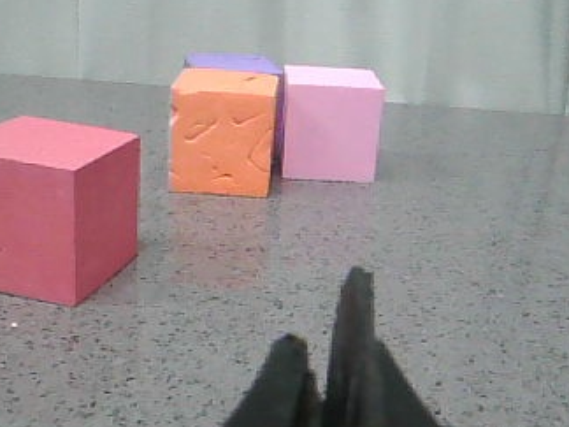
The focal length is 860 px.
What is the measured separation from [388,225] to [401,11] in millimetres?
334

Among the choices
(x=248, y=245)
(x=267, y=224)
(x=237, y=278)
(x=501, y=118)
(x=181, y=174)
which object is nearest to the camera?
(x=237, y=278)

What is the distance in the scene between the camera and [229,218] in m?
0.477

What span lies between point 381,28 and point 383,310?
0.436m

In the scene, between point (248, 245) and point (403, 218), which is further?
point (403, 218)

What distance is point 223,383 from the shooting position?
31.7 centimetres

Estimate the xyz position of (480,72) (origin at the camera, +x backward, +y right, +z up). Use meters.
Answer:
(-0.770, 0.177, 0.127)

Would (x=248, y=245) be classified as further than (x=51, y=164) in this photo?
Yes

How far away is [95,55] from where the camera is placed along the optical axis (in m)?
0.780

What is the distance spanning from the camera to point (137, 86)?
2.542ft

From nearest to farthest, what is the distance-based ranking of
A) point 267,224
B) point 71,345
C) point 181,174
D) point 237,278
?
point 71,345
point 237,278
point 267,224
point 181,174

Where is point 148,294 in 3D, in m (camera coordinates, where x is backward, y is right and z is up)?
(-0.383, -0.059, -0.035)

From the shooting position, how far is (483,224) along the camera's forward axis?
0.489m

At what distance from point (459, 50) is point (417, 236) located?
348 mm

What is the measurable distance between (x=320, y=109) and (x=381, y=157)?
0.095 meters

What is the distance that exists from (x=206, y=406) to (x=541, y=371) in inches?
5.20

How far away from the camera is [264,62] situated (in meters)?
0.588

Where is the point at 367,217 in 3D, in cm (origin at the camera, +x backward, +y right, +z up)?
(-49.2, 4.8, -0.2)

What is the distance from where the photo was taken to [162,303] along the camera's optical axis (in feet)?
1.236

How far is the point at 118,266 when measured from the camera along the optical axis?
0.402m

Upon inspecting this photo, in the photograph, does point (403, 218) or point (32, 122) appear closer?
point (32, 122)

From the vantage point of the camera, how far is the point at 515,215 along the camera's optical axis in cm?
50.9

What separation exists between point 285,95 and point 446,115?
25.0 centimetres
